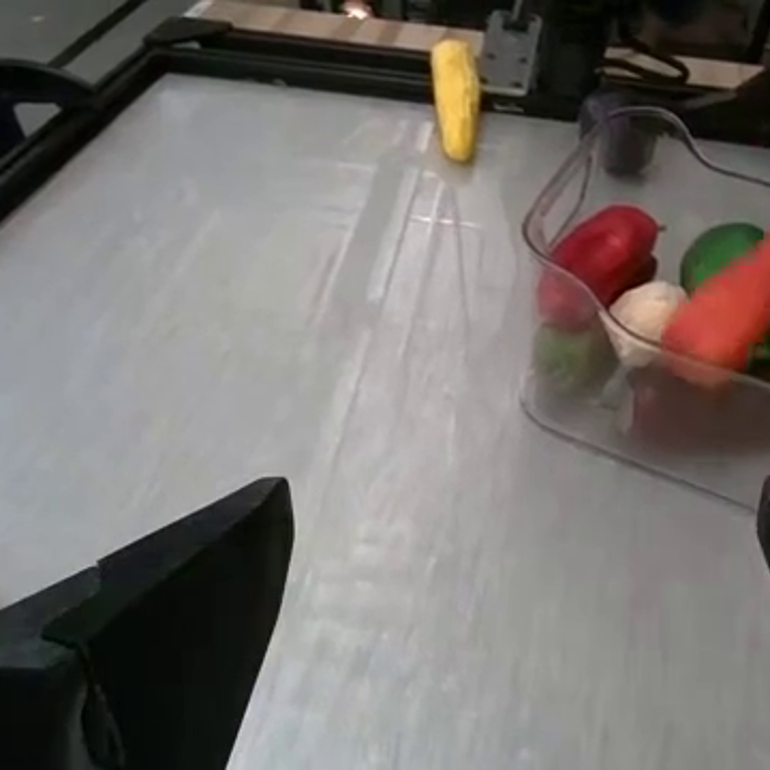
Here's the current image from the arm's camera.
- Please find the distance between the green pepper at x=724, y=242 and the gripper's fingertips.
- 11.2in
